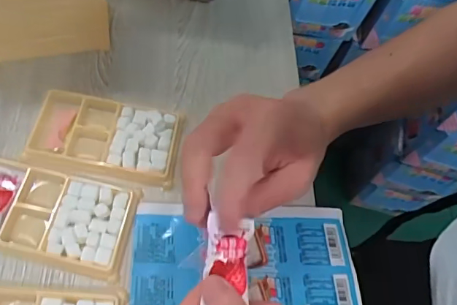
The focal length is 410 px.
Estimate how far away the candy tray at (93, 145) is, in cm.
37.4
